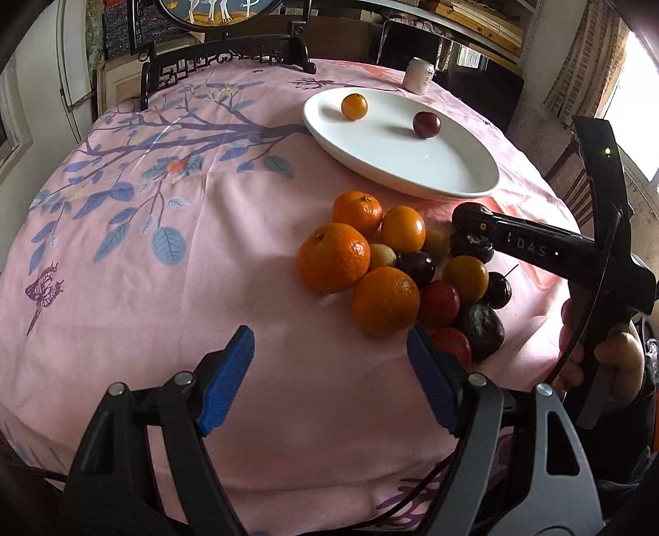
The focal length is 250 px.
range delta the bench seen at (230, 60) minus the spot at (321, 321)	244 millimetres.
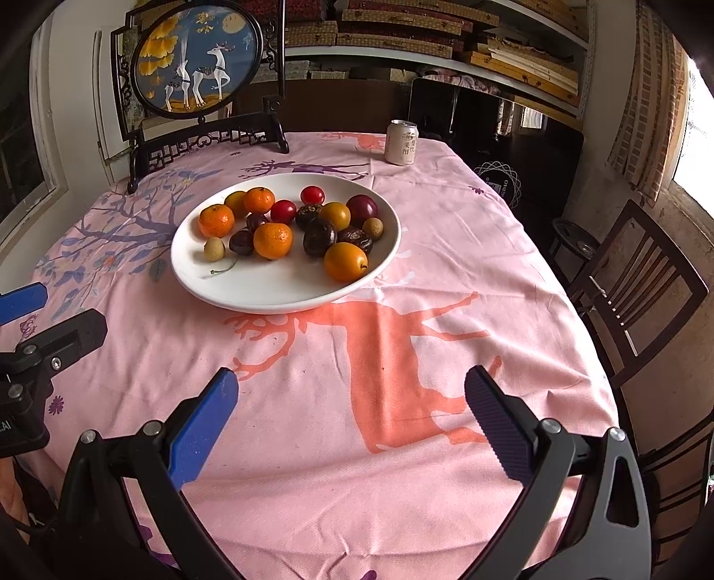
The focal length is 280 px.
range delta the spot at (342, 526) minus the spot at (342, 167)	-358 millimetres.
